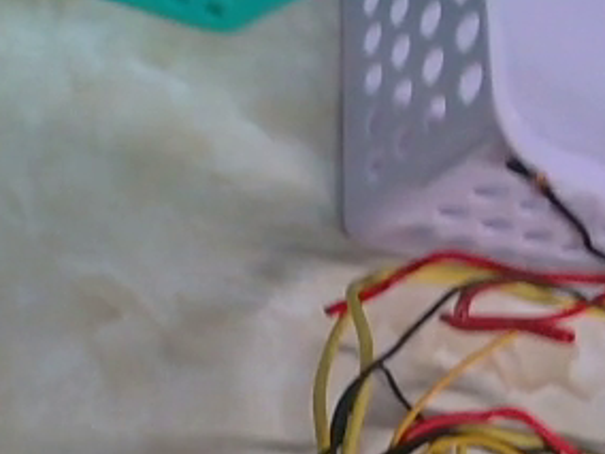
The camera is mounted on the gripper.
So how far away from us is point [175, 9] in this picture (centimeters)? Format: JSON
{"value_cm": 24.5}
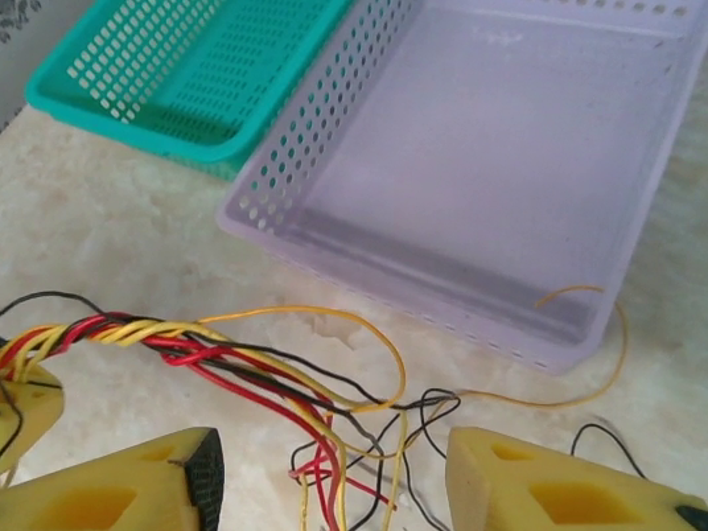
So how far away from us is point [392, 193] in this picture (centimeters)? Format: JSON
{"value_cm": 42.9}
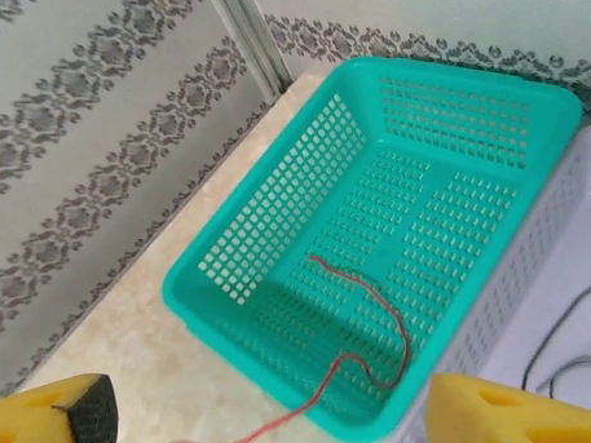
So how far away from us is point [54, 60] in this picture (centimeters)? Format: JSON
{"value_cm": 57.0}
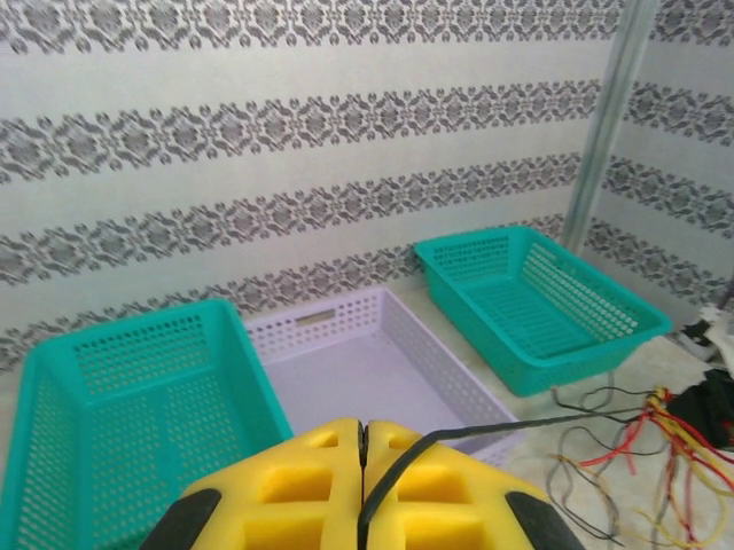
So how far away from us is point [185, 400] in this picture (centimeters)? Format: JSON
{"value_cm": 63.5}
